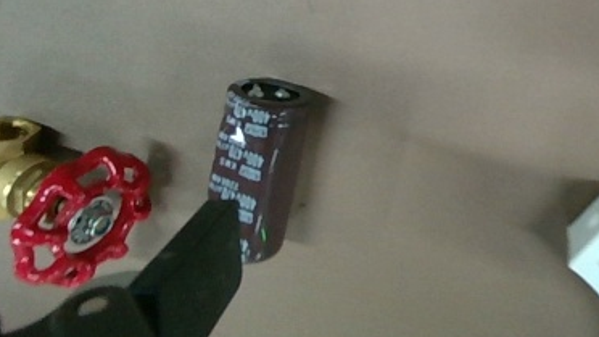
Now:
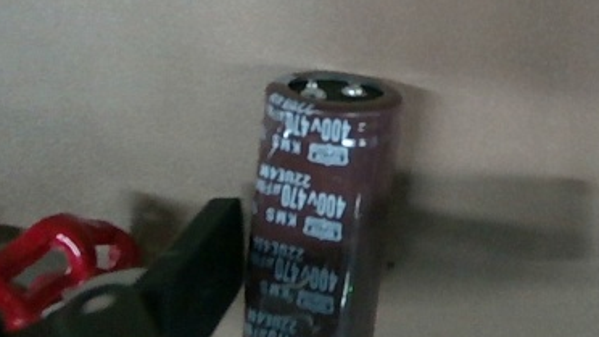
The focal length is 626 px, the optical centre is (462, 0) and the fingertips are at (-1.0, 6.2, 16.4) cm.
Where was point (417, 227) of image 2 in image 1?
[321, 183]
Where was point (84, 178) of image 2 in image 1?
[123, 126]
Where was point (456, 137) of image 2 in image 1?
[349, 129]
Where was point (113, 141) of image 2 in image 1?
[142, 105]
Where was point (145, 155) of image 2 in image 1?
[160, 117]
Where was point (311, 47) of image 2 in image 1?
[263, 62]
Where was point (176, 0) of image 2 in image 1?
[186, 25]
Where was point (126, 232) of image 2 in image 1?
[144, 163]
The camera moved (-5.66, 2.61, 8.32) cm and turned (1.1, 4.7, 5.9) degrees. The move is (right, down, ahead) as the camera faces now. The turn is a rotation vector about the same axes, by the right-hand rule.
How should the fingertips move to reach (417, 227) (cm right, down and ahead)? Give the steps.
Match in image 1: (321, 183)
Lens distortion: small
With the camera's turn undone = (321, 183) rotated by (-1.1, -4.7, -5.9) degrees = (286, 217)
Parallax in x = 286 - 417 = -131 px
Pixels from centre = 286 - 462 = -176 px
Depth = (focal length * move right - pixels from centre * move ahead) / parallax = (626 * (-5.66) - (-176) * 8.32) / (-131) = (-3543.16 - (-1464.32)) / (-131) = -2078.84 / (-131) = 15.9 cm
Right of the camera = (x - centre x) * depth / focal length = (417 - 462) * 15.9 / 626 = -1.1 cm
Down from the camera = (y - centre y) * depth / focal length = (227 - 0) * 15.9 / 626 = 5.8 cm
From the fingertips = (right, down, depth) - fingertips = (-1.1, 5.8, 15.9) - (-1.0, 6.2, 16.4) = (-0.1, -0.4, -0.5) cm
If I closed now, would that point be between the fingertips? yes
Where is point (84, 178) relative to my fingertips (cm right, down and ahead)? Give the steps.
Match in image 1: (123, 126)
Lens distortion: small
With the camera's turn undone = (123, 126) rotated by (-1.1, -4.7, -5.9) degrees = (68, 184)
Parallax in x = 68 - 84 = -16 px
Pixels from centre = 68 - 462 = -394 px
Depth = (focal length * move right - pixels from centre * move ahead) / parallax = (626 * (-5.66) - (-394) * 8.32) / (-16) = (-3543.16 - (-3278.08)) / (-16) = -265.08 / (-16) = 16.6 cm
Right of the camera = (x - centre x) * depth / focal length = (84 - 462) * 16.6 / 626 = -10.0 cm
Down from the camera = (y - centre y) * depth / focal length = (178 - 0) * 16.6 / 626 = 4.7 cm
From the fingertips = (right, down, depth) - fingertips = (-10.0, 4.7, 16.6) - (-1.0, 6.2, 16.4) = (-9.0, -1.5, 0.2) cm
If I closed now, would that point be between the fingertips? no
